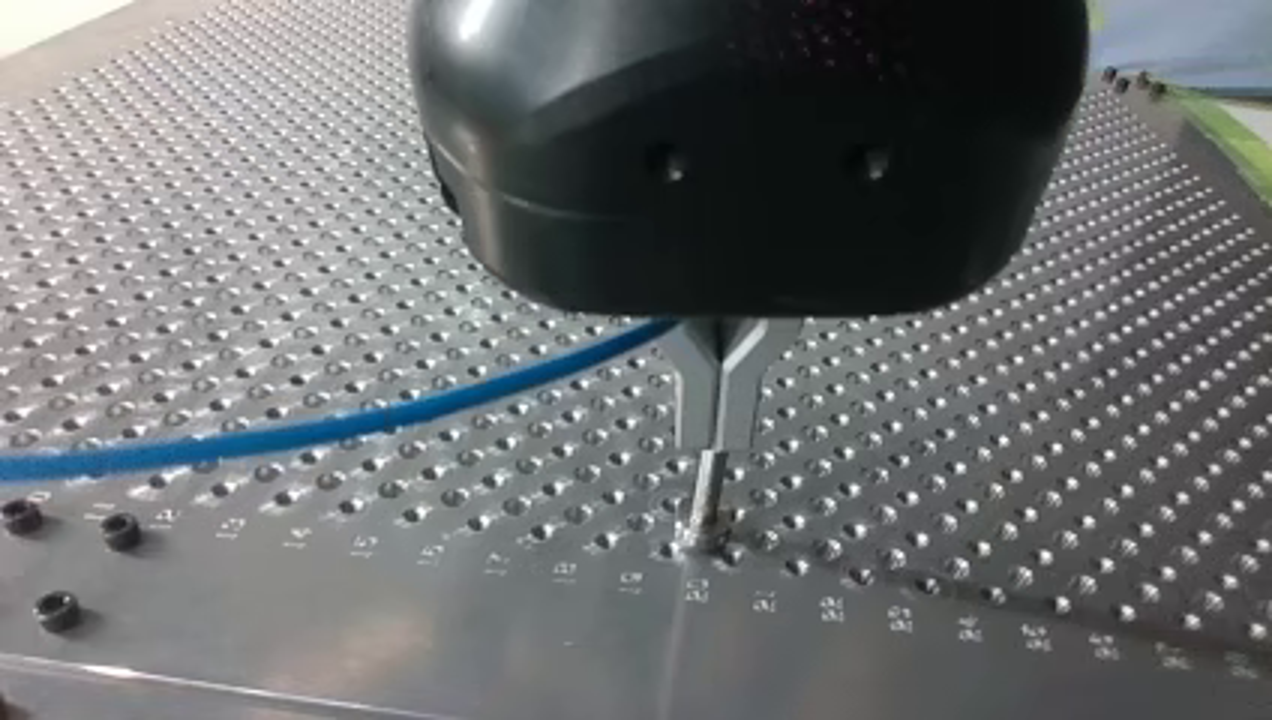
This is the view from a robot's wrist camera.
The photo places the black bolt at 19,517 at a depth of 26.0 centimeters.
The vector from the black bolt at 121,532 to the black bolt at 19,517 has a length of 3.0 centimeters.
